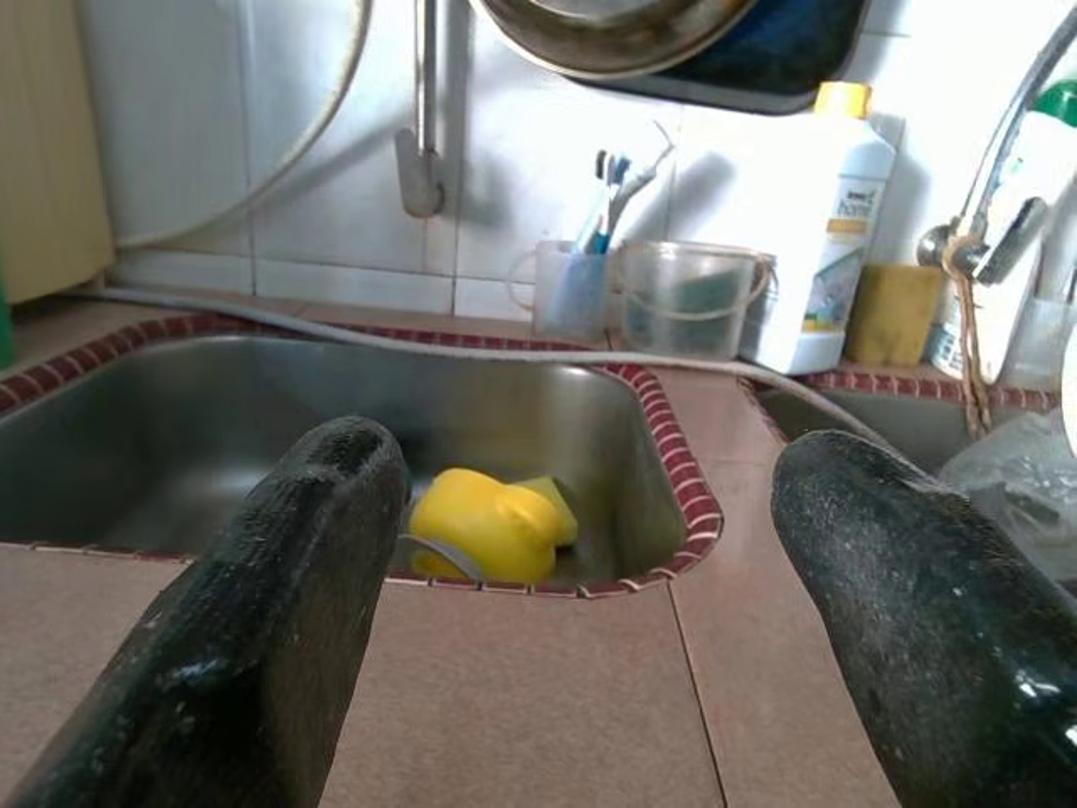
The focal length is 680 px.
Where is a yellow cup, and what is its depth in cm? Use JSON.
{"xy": [502, 526], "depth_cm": 43.6}
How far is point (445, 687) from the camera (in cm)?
21.5
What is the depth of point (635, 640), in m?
0.25
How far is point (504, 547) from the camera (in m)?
0.43
